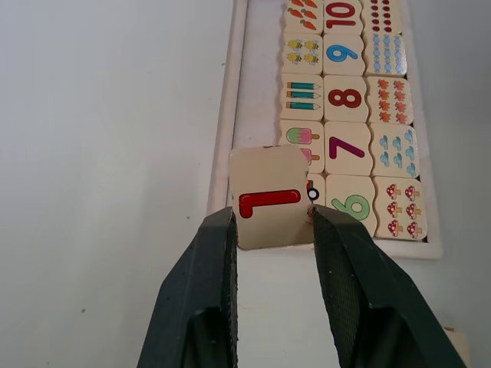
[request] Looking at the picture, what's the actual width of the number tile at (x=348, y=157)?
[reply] It's about 1.0in across.
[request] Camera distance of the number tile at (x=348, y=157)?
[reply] Roughly 7.1in from the viewpoint.
